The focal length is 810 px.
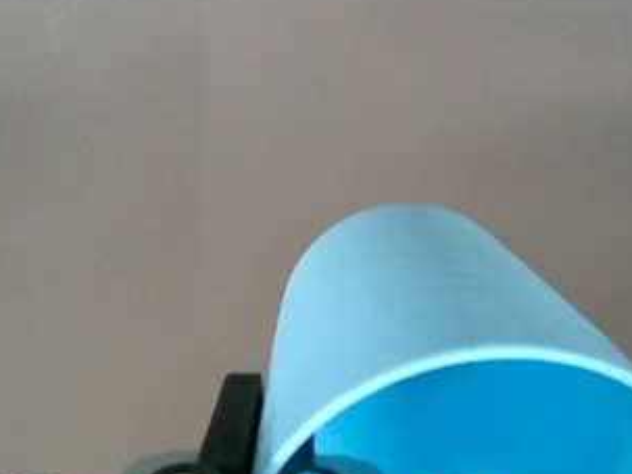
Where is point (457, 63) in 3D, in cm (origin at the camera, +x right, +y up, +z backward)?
(9.1, 11.1, -51.0)

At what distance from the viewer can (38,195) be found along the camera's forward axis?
545 millimetres

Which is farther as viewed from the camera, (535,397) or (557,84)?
(557,84)

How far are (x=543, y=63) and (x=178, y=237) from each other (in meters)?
0.268

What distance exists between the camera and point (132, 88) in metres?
0.517

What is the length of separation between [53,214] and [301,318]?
0.425 m

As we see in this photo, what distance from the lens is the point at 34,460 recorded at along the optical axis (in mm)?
625

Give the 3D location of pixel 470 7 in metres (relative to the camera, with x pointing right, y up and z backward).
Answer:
(0.097, 0.144, -0.496)

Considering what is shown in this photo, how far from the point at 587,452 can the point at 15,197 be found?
0.458 metres

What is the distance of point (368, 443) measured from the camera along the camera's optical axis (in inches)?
8.17

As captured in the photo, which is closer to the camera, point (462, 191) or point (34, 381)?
point (462, 191)

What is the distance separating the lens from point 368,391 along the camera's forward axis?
120mm

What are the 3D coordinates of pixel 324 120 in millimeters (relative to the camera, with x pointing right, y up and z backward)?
(5, 77, -524)

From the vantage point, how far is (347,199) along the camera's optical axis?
545 millimetres

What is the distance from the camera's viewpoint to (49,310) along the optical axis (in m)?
0.577

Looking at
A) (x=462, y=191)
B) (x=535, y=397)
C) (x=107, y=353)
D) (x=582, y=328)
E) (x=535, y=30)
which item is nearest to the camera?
(x=582, y=328)

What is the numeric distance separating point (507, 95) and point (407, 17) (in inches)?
3.27

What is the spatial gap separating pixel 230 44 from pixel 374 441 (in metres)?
0.351

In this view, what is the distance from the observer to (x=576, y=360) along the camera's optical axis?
12.0 centimetres

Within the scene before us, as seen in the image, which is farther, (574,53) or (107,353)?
(107,353)

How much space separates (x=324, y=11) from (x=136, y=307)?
244mm

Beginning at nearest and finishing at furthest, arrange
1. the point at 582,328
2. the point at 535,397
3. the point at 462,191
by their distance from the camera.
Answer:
1. the point at 582,328
2. the point at 535,397
3. the point at 462,191

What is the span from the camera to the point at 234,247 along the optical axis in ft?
1.833
